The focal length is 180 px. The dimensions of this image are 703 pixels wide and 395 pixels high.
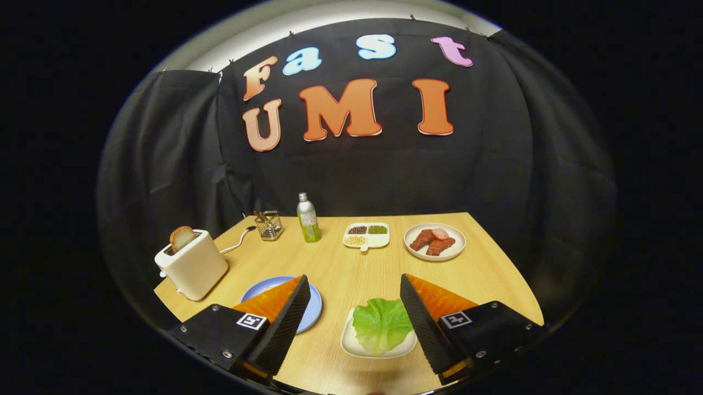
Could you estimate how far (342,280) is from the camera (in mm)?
450

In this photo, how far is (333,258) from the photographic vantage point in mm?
556

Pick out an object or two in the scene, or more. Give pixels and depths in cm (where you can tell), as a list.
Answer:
- green lettuce leaf (380, 325): 27.8 cm
- light wooden table (340, 274): 47.5 cm
- white divided dish (366, 235): 64.8 cm
- upright bottle (308, 218): 61.1 cm
- small wire basket (268, 225)
- blue plate (314, 308): 33.7 cm

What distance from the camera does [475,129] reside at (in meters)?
0.622

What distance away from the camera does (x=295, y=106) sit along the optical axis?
749 mm

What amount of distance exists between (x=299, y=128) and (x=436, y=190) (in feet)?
2.490

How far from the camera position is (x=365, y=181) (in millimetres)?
839

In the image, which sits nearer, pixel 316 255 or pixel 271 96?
pixel 316 255

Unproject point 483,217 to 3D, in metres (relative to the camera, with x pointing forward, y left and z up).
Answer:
(0.787, -0.676, -0.078)

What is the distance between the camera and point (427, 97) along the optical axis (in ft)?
2.000

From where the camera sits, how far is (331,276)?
0.469 metres

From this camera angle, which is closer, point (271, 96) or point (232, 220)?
point (271, 96)

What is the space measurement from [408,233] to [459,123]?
60.0 cm

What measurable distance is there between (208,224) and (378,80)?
137.8cm

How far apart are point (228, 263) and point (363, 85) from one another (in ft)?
3.309

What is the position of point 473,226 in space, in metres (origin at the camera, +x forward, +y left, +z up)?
(0.640, -0.496, -0.104)

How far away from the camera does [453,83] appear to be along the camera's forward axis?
1.796 feet

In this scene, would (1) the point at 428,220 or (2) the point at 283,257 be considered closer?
(2) the point at 283,257
